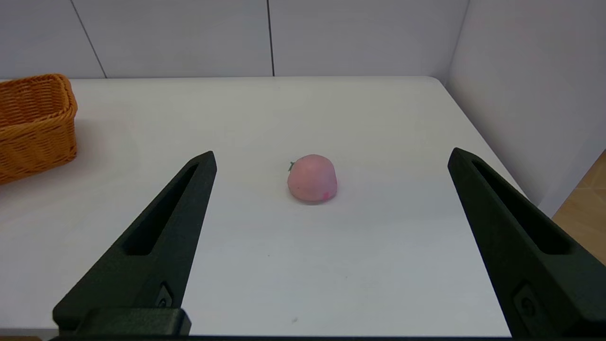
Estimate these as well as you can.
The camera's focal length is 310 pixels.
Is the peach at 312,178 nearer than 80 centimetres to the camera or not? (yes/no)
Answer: yes
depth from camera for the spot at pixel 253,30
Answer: 62.1 centimetres
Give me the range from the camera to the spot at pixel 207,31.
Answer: 62.4 centimetres
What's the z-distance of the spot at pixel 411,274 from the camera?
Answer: 28.6 centimetres
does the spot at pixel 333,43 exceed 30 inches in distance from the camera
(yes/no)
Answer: no
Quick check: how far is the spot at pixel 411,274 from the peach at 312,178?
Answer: 13.9 centimetres
